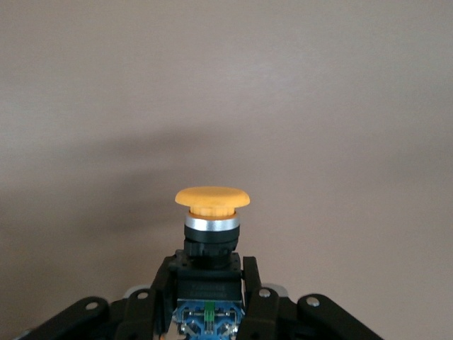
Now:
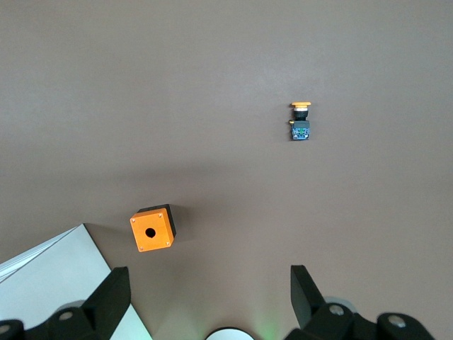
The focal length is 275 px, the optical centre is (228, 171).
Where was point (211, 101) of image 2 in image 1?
[198, 151]
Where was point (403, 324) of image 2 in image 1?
on the gripper
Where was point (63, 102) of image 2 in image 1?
out of view
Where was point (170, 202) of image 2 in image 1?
hidden
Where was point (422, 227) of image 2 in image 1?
out of view
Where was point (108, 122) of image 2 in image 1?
[45, 190]
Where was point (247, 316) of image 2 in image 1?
out of view
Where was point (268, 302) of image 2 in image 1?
out of view
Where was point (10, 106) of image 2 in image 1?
out of view
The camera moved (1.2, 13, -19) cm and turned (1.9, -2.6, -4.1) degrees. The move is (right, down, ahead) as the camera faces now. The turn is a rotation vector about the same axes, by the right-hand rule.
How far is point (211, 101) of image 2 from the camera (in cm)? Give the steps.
Match in image 1: (198, 151)
Lens distortion: small
Corrected for the turn = (198, 151) rotated by (-1.9, 2.6, 4.1) degrees = (212, 159)
Disparity in y = 159 − 101 = 58 px
Pixels from centre = 159 − 171 = -12 px
Depth = (focal length × move down − pixels from centre × move ahead) ÷ disparity = (275 × 13 − (-12) × (-19)) ÷ 58 = (3575 − 228) ÷ 58 = 3347 ÷ 58 = 57.7 cm
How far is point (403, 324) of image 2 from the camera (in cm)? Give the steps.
Match in image 1: it moves with the camera, so can't triangulate
Depth by eye ≈ 9.2 cm
